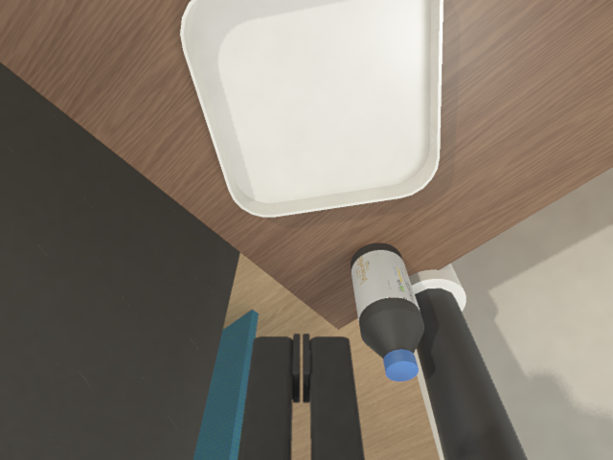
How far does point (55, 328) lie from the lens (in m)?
0.567

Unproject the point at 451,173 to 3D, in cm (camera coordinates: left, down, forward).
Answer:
(-15.5, -6.0, 41.2)

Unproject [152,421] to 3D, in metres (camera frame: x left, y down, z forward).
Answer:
(0.240, 0.298, 0.600)

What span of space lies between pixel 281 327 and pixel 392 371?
1.416 meters

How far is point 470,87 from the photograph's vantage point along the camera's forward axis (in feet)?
1.187

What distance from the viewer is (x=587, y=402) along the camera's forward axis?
50.3 centimetres

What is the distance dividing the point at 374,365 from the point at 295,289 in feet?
5.016

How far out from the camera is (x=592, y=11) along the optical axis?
0.327 meters

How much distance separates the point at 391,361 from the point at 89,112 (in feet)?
1.219

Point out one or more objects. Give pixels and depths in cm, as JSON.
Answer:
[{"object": "bottle", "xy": [387, 309], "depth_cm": 37.5}, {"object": "tray", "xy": [318, 98], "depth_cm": 36.4}]

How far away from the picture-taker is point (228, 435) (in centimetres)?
121.9

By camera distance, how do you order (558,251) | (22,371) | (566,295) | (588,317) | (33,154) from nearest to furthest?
(22,371)
(588,317)
(566,295)
(558,251)
(33,154)

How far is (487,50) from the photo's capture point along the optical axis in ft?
1.127

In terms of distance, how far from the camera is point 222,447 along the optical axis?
1.203 meters

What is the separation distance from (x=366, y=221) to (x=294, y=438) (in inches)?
86.43

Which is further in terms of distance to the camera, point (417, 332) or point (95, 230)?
point (95, 230)

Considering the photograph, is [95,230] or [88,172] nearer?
[95,230]

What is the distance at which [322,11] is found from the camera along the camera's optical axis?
0.323 m
